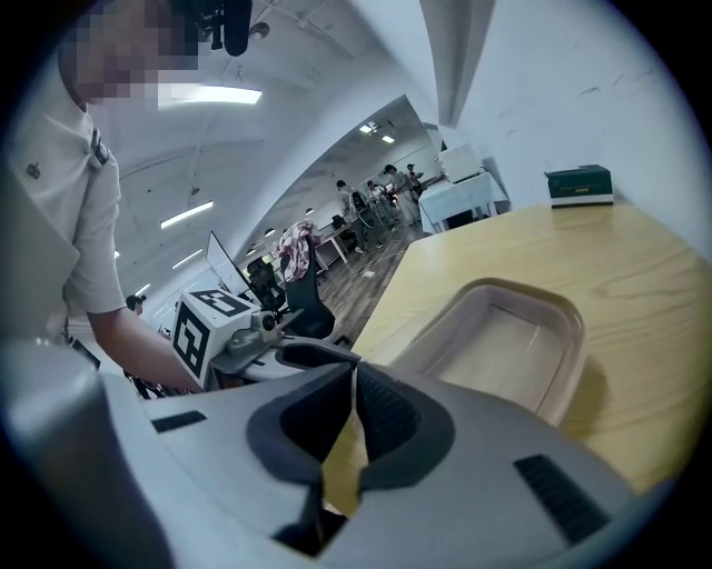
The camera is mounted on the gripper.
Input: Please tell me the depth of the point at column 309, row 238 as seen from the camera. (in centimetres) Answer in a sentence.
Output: The distance from the camera to the point at column 309, row 238 is 110.1 cm.
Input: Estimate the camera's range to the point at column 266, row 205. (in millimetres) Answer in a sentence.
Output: The point at column 266, row 205 lies at roughly 3580 mm from the camera.
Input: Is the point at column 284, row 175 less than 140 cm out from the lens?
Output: no
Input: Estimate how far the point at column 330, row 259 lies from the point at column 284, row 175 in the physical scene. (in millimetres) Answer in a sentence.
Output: The distance of the point at column 284, row 175 from the point at column 330, row 259 is about 2229 mm.
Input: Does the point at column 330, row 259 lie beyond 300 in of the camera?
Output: no
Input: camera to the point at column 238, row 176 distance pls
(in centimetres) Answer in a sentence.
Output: The camera sees the point at column 238, row 176 at a depth of 329.7 cm.
